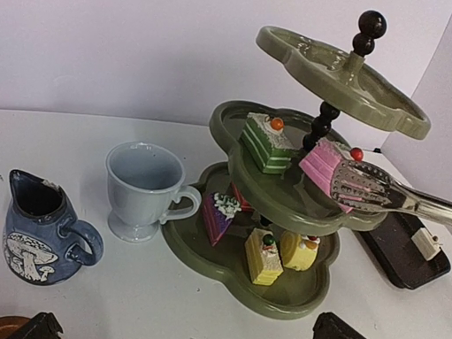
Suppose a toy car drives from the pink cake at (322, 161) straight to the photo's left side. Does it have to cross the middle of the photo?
yes
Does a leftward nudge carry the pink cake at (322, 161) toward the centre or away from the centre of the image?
toward the centre
